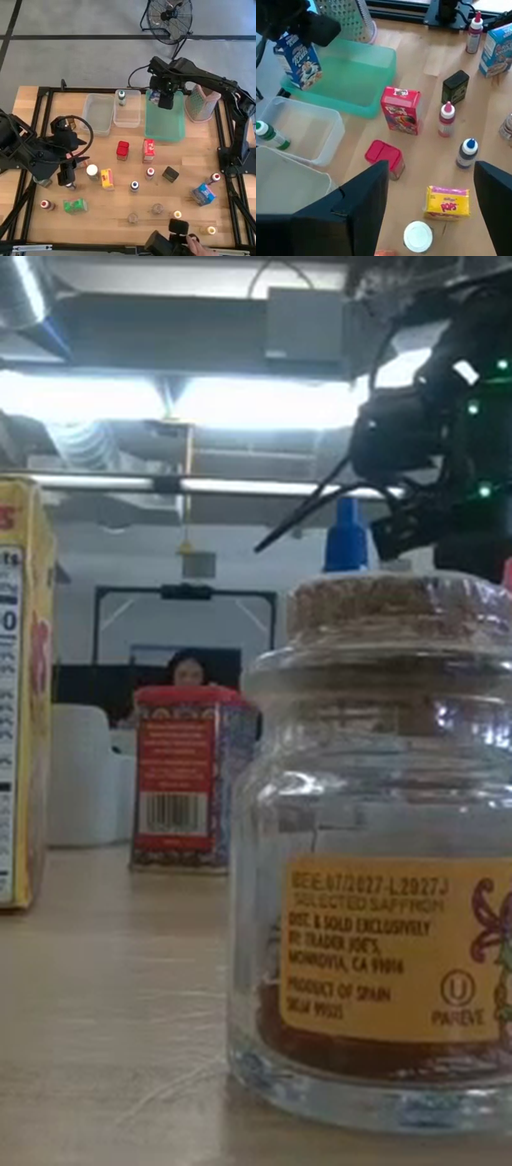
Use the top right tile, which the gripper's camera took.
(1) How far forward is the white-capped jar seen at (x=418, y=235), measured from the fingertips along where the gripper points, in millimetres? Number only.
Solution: 182
